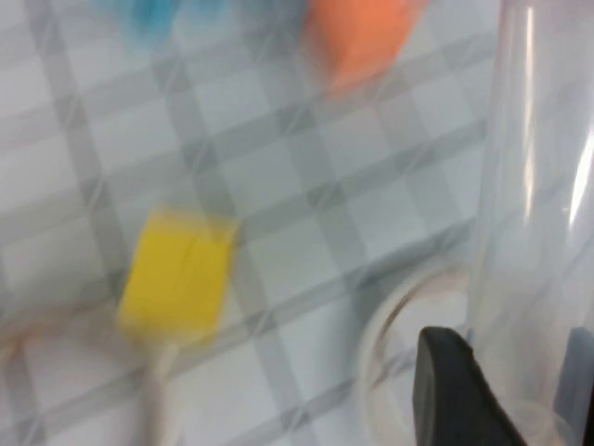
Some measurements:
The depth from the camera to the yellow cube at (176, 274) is 0.213 meters.
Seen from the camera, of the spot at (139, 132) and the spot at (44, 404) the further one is the spot at (139, 132).
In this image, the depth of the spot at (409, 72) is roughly 0.294 meters.
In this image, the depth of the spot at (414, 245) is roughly 0.267 meters.
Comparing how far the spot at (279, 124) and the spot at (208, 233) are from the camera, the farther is the spot at (279, 124).
